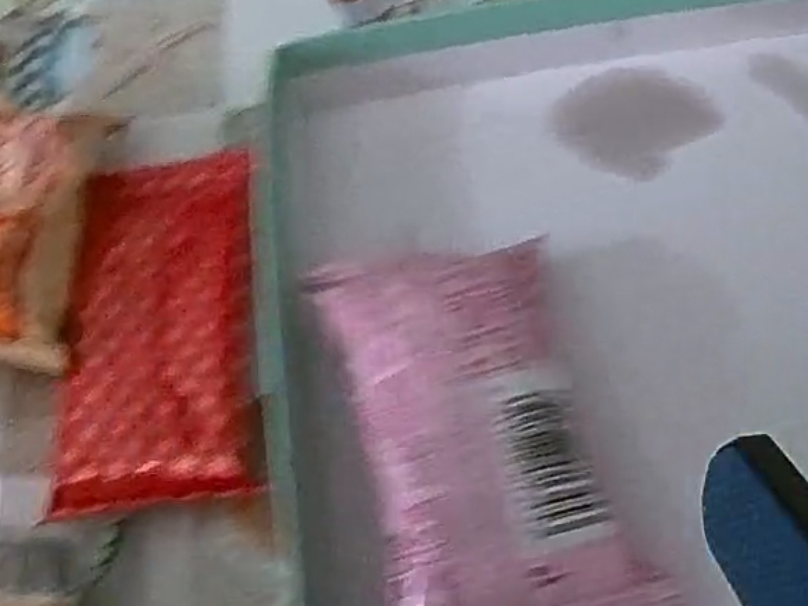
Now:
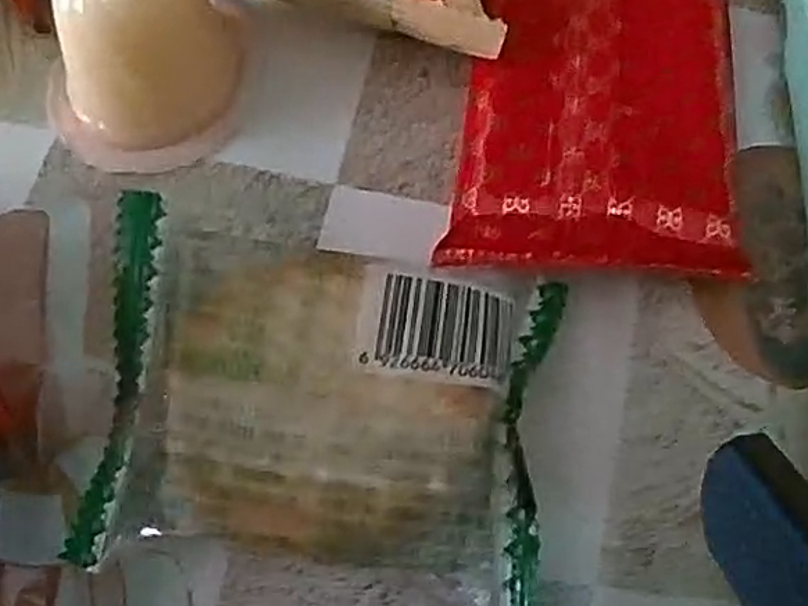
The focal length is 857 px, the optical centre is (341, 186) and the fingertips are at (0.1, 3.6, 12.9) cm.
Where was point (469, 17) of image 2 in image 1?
[38, 349]
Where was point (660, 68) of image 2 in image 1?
[185, 347]
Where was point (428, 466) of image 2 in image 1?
out of view
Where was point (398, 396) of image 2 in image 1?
out of view
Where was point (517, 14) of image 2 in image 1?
[90, 328]
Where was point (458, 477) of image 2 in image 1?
out of view
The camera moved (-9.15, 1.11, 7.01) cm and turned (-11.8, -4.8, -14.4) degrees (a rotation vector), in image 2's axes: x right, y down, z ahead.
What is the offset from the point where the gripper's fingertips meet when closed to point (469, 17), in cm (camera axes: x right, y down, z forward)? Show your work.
Match in image 1: (38, 349)
Lens distortion: too large to triangulate
Depth by eye: about 16.0 cm
Right of the camera = (x - centre x) * depth / focal length = (469 - 341) * 16.0 / 857 = 2.4 cm
Down from the camera = (y - centre y) * depth / focal length = (17 - 186) * 16.0 / 857 = -3.2 cm
Offset = (right, down, depth) - fingertips = (2.4, -3.2, 16.0) - (0.1, 3.6, 12.9) = (2.3, -6.8, 3.1) cm
Would the fingertips close on that exact spot? no
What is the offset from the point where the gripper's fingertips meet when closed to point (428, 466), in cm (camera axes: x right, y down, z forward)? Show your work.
Match in image 1: out of view, so can't triangulate
Depth by eye: about 12.3 cm
Right of the camera: about 1.3 cm
Down from the camera: about 4.2 cm
Offset = (right, down, depth) - fingertips = (1.3, 4.2, 12.3) - (0.1, 3.6, 12.9) = (1.2, 0.6, -0.6) cm
Would the fingertips close on that exact spot? yes
